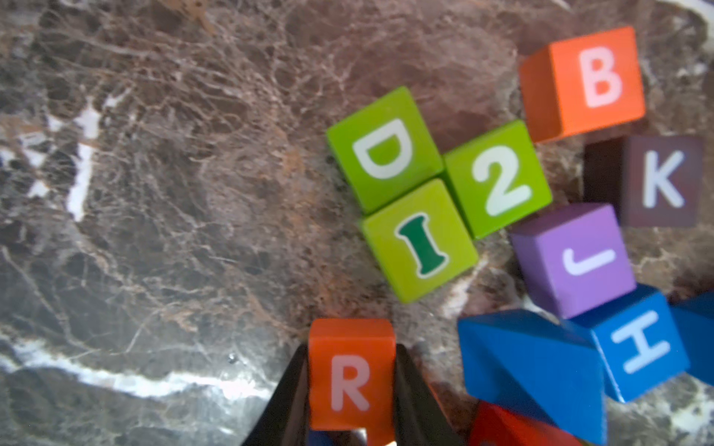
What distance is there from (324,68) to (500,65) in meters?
0.068

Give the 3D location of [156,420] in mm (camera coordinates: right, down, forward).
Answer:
(-75, 74, 96)

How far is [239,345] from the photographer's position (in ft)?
0.316

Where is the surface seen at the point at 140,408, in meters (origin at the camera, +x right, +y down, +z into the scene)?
(-0.080, 0.069, 0.096)

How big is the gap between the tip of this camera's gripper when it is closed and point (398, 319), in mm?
23

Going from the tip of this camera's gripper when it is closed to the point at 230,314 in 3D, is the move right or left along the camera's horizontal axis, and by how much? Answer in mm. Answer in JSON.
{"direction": "left", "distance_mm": 46}

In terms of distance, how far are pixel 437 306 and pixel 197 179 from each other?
103 mm

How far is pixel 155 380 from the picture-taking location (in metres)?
0.096

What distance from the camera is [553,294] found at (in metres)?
0.087

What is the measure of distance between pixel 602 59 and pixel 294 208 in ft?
0.379

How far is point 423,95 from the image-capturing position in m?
0.096

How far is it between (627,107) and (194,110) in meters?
0.152

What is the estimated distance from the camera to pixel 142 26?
0.091 metres

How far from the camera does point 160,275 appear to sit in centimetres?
9.4

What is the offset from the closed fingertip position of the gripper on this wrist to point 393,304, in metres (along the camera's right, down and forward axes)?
(0.017, -0.018, 0.003)

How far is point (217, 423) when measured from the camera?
0.097 meters

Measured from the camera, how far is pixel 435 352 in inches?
3.95

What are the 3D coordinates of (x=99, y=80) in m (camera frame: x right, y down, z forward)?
(-0.091, -0.046, 0.091)

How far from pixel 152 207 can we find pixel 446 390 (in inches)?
5.19

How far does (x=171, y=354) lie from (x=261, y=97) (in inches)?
3.85

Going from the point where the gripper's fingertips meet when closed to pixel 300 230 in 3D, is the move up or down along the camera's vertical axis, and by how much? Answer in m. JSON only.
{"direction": "up", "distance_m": 0.045}

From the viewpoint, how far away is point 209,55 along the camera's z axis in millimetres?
92
